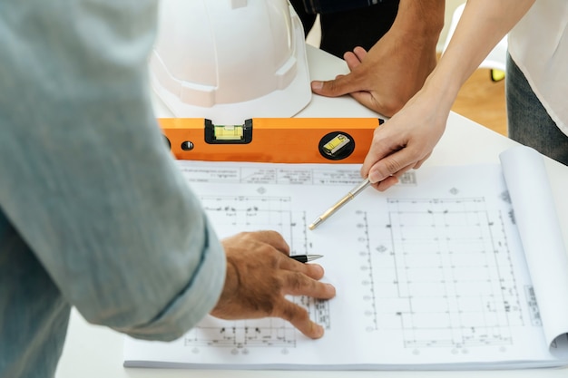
Give an estimate of the distance between the orange spirit level near <272, 140> and the silver pen near <339, 204>. Answer in a sentence.
Going straight from the orange spirit level near <272, 140> to the silver pen near <339, 204> covers 0.12 m.
